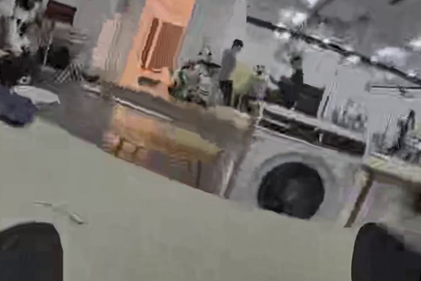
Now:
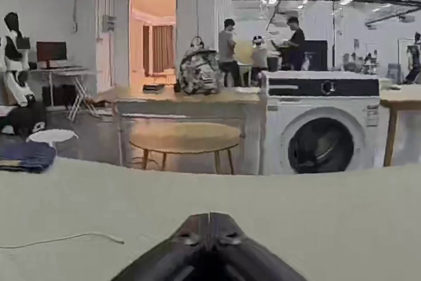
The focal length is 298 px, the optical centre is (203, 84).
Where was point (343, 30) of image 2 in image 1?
[341, 86]
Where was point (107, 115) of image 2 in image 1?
[94, 91]
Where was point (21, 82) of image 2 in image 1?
[22, 32]
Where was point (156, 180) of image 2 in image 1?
[126, 171]
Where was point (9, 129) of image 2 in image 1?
out of view
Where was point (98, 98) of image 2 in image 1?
[91, 72]
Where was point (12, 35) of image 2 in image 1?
out of view
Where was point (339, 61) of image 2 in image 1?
[328, 113]
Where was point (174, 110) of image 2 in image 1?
[162, 109]
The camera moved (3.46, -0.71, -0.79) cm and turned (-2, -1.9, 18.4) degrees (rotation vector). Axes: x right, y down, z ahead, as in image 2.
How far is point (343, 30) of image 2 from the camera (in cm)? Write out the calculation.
In image 1: (341, 86)
Lens distortion: too large to triangulate
Estimated depth ≈ 741.5 cm
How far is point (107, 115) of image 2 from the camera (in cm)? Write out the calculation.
In image 1: (94, 91)
Lens distortion: too large to triangulate
Estimated depth ≈ 490.8 cm
